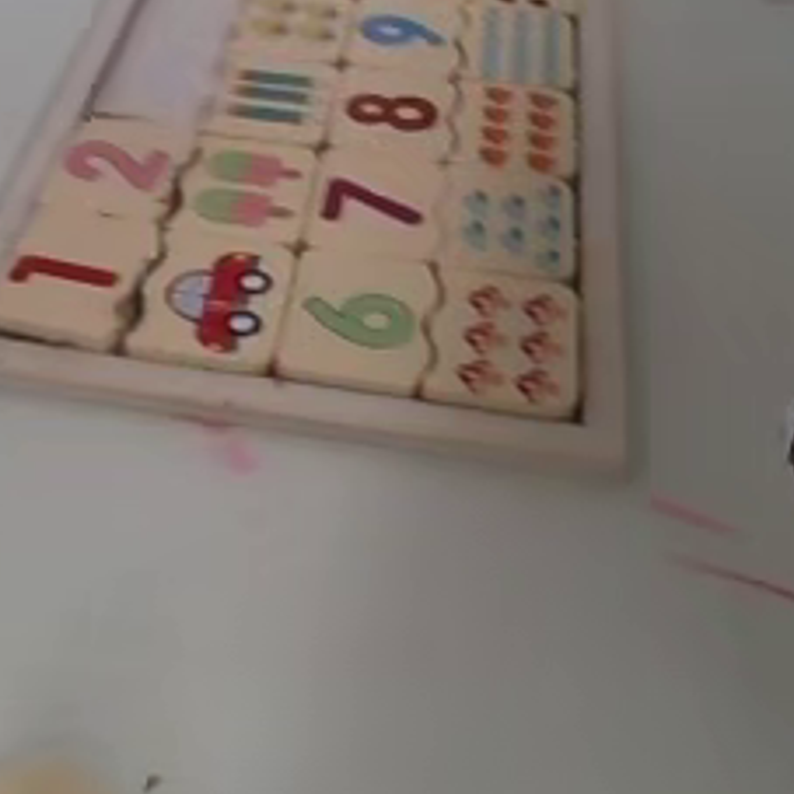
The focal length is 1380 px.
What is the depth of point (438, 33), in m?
0.343
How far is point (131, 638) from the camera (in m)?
0.210
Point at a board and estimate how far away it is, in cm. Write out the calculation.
Pixel: (316, 183)
Edges: (35, 133), (621, 213)
Span in the image = √((621 − 35)² + (213 − 133)²) = 591 px
Real span ≈ 12.8 cm
Distance from the camera = focal length × real span ÷ span in the image = 1380 × 12.8 ÷ 591 = 29.9 cm
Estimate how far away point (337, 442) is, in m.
0.241
